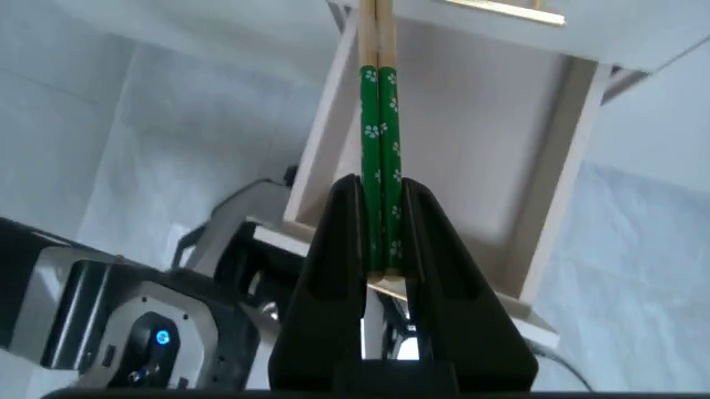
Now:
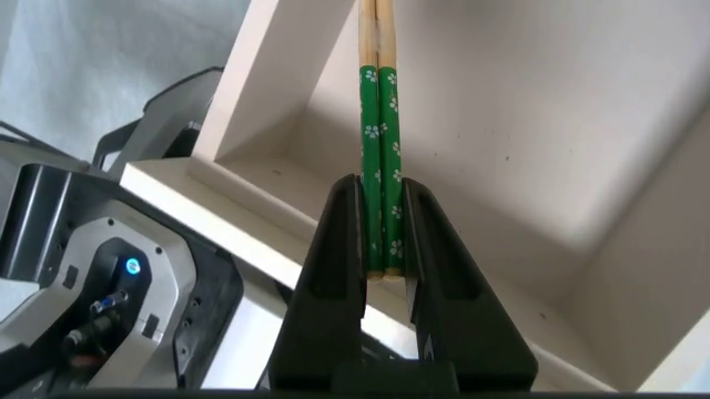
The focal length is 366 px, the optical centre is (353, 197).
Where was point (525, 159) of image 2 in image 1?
[463, 197]
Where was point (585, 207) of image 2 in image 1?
[504, 219]
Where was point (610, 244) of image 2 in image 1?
[519, 235]
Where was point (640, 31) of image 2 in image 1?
[504, 122]
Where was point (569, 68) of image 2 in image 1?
[474, 145]
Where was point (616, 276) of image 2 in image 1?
[521, 249]
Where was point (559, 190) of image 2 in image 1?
[487, 211]
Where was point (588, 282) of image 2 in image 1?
[512, 259]
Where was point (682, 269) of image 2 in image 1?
[537, 233]
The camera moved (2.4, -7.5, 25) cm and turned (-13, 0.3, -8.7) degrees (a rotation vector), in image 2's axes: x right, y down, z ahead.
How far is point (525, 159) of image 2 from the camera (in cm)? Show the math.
In image 1: (463, 197)
Lens distortion: small
With the camera's turn undone = (463, 197) rotated by (13, -0.3, 8.7) degrees = (468, 130)
Disparity in x = 468 − 525 = -57 px
Pixels from centre = 468 − 353 = 115 px
Depth = (focal length × move right − pixels from centre × move ahead) ÷ disparity = (366 × 2.4 − 115 × 25) ÷ (-57) = (878.4 − 2875) ÷ (-57) = -1996.6 ÷ (-57) = 35.0 cm
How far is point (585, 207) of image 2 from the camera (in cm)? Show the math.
In image 1: (504, 219)
Lens distortion: small
With the camera's turn undone = (504, 219) rotated by (13, -0.3, 8.7) degrees = (504, 158)
Disparity in x = 504 − 585 = -81 px
Pixels from centre = 504 − 353 = 151 px
Depth = (focal length × move right − pixels from centre × move ahead) ÷ disparity = (366 × 2.4 − 151 × 25) ÷ (-81) = (878.4 − 3775) ÷ (-81) = -2896.6 ÷ (-81) = 35.8 cm
